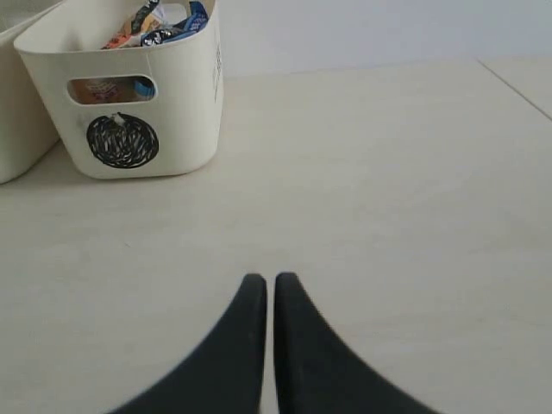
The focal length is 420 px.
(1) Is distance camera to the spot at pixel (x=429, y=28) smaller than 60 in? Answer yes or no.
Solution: Yes.
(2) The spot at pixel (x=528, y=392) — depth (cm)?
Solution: 25.5 cm.
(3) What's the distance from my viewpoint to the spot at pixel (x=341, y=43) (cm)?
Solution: 63.5 cm.
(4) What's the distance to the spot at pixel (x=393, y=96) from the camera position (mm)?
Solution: 579 mm.
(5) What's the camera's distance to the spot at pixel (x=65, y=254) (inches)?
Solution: 14.7 in.
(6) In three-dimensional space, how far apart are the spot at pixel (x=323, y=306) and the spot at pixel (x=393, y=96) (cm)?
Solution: 36.3 cm.
